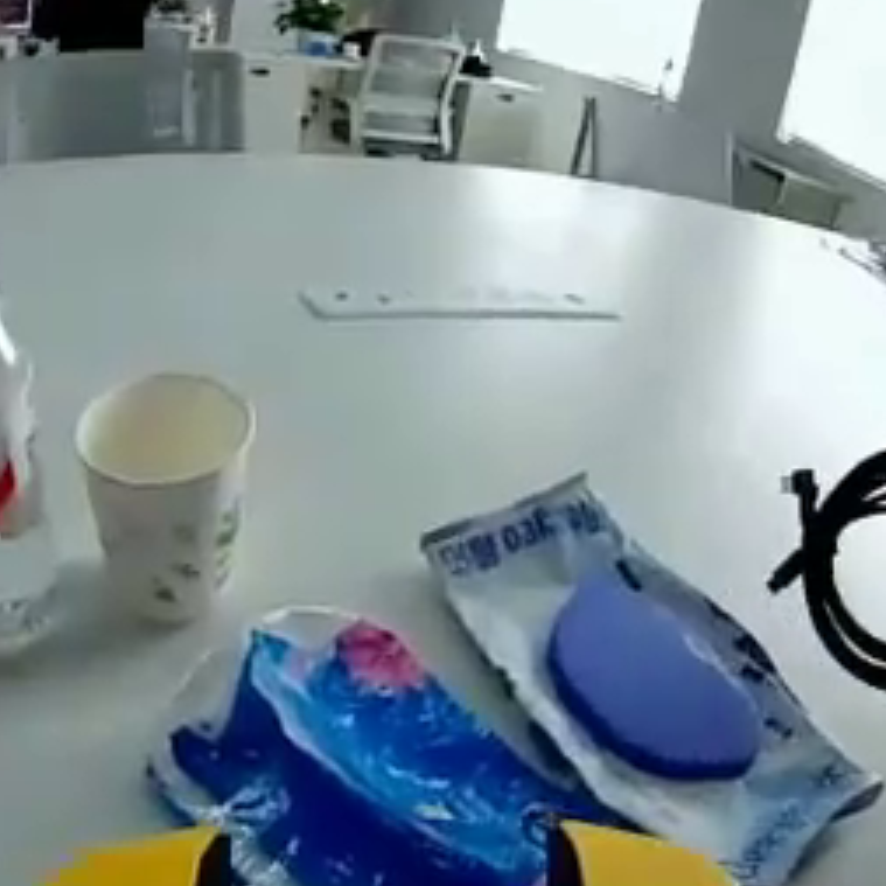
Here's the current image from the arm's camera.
**Look at the blue packet located at (379, 814): is the paper cup located at (162, 439) to its left or its right in the photo?**
left

**Considering only the vertical axis of the image, is the paper cup located at (162, 439) down or up from the blue packet located at (379, 814)?**
up

